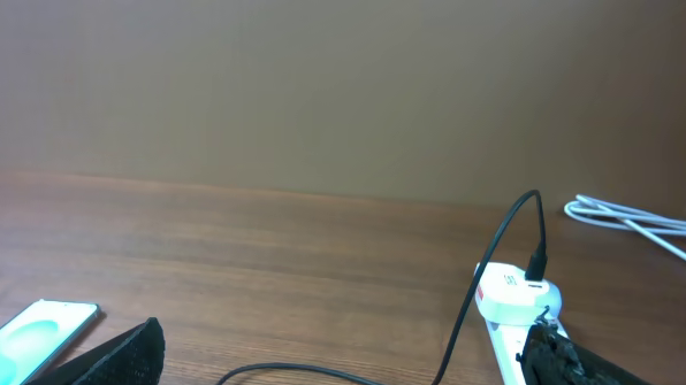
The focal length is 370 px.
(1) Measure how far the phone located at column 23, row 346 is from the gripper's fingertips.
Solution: roughly 35.5 centimetres
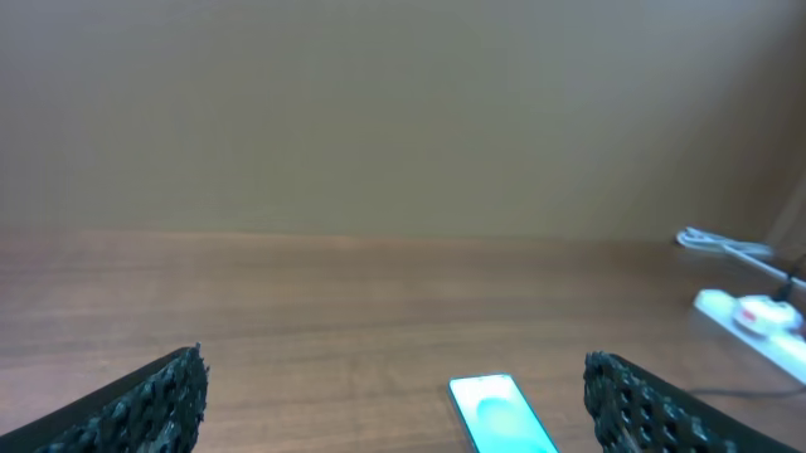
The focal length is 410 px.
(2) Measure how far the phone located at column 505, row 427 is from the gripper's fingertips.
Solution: roughly 30.5 centimetres
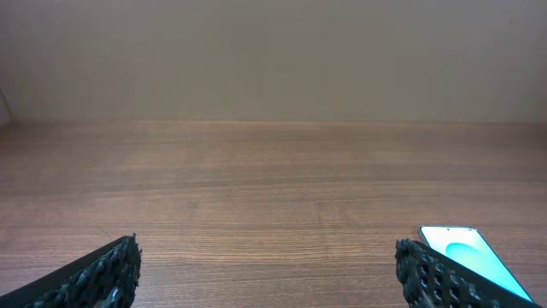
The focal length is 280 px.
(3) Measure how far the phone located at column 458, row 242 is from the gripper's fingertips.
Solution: roughly 31.5 centimetres
